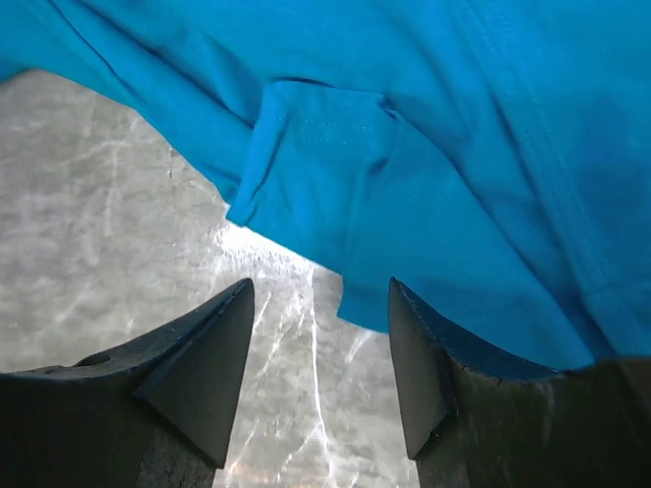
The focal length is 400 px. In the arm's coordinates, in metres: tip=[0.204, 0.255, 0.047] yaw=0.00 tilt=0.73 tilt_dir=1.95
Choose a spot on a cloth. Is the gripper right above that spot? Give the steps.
Cloth: at (453, 147)
Where the gripper would land: (339, 273)
Error right in the image ≈ 0.043 m
Error up in the image ≈ 0.053 m
Image right, in the arm's axes = (cos(yaw), sin(yaw)) = (cos(0.00), sin(0.00)) = (1.000, 0.000)
Image up, in the arm's axes = (-sin(yaw), cos(yaw)) = (0.000, 1.000)
Move = error right × image right + error up × image up = 0.043 × (1.000, 0.000) + 0.053 × (0.000, 1.000) = (0.043, 0.053) m
New position = tip + move = (0.204, 0.255) + (0.043, 0.053) = (0.247, 0.308) m
Distance to move = √(0.043² + 0.053²) = 0.068 m
Lined up (within 0.02 m)? 0.068 ≥ 0.02, so no
